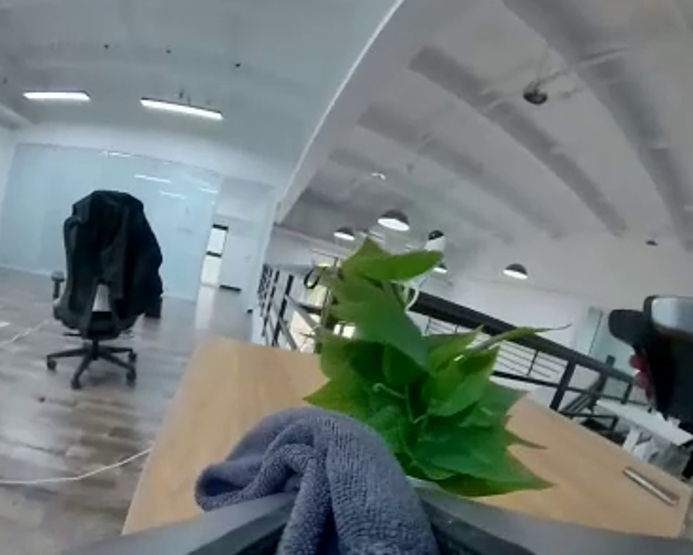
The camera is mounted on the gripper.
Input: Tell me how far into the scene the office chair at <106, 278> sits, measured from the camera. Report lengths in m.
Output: Roughly 1.29 meters
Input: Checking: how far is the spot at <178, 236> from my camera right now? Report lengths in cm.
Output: Roughly 458 centimeters
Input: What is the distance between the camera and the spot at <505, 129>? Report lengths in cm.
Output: Roughly 360 centimeters
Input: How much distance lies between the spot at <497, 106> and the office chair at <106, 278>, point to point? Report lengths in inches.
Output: Roughly 170 inches
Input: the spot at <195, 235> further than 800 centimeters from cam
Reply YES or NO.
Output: NO
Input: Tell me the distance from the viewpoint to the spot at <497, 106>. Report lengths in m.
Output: Roughly 3.31 meters
